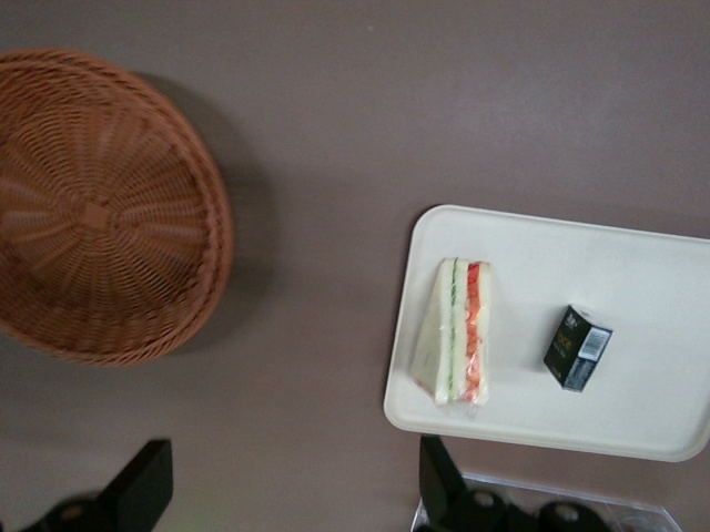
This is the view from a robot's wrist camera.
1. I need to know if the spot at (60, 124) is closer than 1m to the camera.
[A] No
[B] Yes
B
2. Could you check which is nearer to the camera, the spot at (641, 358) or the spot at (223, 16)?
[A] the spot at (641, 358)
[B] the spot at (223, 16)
B
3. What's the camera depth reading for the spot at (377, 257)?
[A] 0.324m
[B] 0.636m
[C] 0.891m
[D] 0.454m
D
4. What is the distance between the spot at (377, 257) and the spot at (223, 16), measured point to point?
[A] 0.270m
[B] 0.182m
A
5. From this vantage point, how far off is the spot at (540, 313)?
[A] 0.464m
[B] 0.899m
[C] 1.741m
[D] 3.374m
A
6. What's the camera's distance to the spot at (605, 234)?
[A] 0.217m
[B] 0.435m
B
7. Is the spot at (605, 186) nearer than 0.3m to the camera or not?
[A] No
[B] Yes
A
